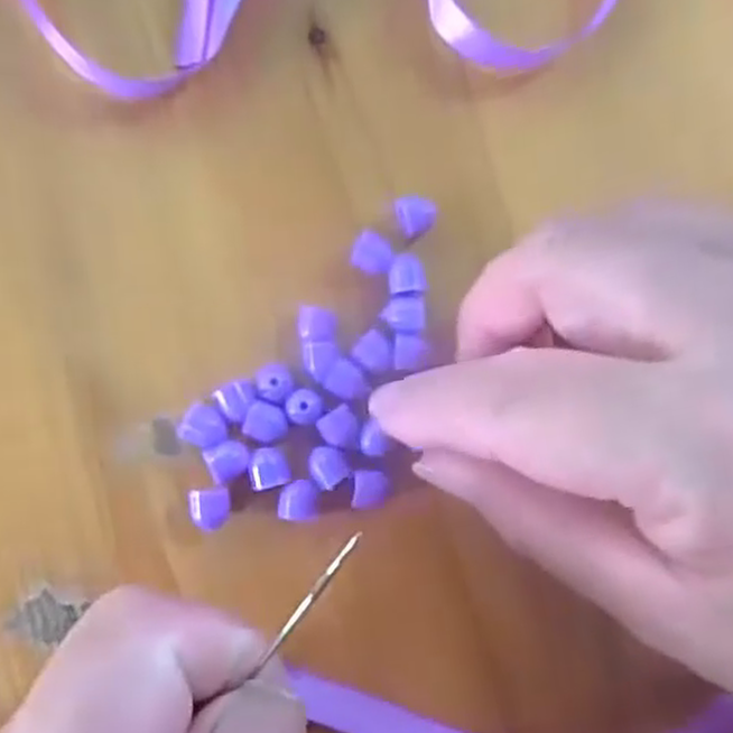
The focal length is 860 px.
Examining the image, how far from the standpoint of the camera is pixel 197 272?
0.635 feet

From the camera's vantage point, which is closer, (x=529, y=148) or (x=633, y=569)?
(x=633, y=569)

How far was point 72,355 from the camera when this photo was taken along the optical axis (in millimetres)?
188

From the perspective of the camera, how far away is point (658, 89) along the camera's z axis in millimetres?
208

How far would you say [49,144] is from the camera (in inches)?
7.63

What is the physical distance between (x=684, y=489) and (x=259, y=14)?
144 mm

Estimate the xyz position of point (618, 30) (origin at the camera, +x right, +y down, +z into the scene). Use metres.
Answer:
(0.061, -0.081, 0.207)

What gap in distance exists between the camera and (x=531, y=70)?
0.676ft

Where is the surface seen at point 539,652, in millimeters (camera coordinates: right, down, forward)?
(39, 65, 193)

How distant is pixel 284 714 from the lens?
137mm

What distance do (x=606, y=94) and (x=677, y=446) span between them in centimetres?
11.0

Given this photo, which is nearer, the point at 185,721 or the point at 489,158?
the point at 185,721

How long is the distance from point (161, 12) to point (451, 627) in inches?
6.09

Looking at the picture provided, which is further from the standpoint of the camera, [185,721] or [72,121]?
[72,121]

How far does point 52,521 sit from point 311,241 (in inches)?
3.28

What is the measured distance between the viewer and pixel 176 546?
18.8 cm

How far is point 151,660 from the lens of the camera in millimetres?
127

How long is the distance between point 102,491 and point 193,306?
45 mm

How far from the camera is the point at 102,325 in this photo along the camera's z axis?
189mm

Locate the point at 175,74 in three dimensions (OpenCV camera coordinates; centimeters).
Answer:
(-4.4, -6.7, 19.8)

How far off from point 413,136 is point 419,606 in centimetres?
10.8
